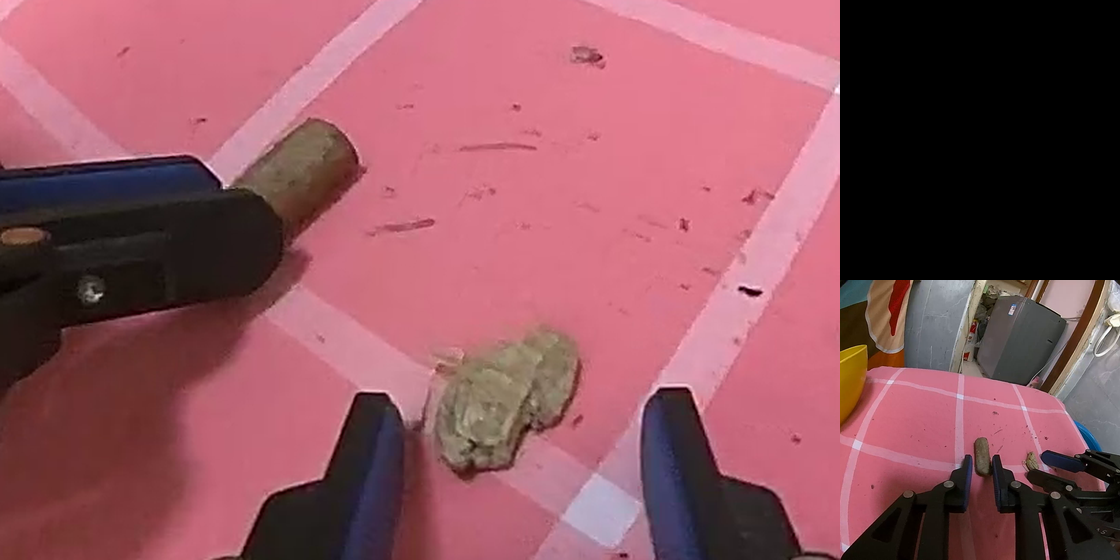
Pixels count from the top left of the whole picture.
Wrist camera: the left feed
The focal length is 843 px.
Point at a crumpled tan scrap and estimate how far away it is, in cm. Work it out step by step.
Pixel: (509, 396)
Edges: (425, 432), (579, 378)
Span in the image = sqrt((579 - 425)**2 + (432 - 378)**2) = 163 px
Real span ~ 2.5 cm
Distance from the camera = focal length * real span / span in the image = 843 * 2.5 / 163 = 12.9 cm
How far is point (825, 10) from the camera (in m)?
0.183
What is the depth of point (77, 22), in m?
0.204
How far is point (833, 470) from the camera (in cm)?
11.5
